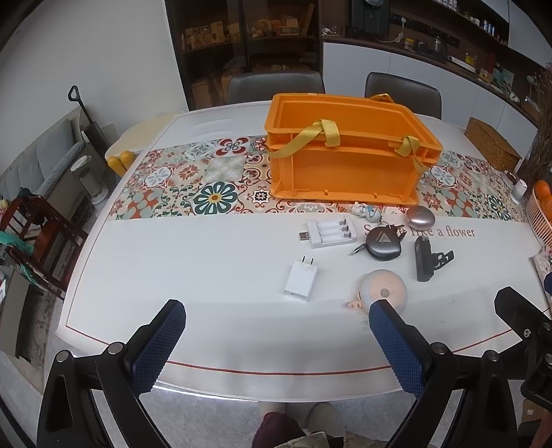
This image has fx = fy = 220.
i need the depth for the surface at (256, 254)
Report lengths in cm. About 34.2 cm
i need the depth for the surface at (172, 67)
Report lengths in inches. About 48.7 in
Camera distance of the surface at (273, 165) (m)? About 0.385 m
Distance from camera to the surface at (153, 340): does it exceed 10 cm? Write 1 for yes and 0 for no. 0
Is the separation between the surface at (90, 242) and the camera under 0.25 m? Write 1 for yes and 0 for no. 0
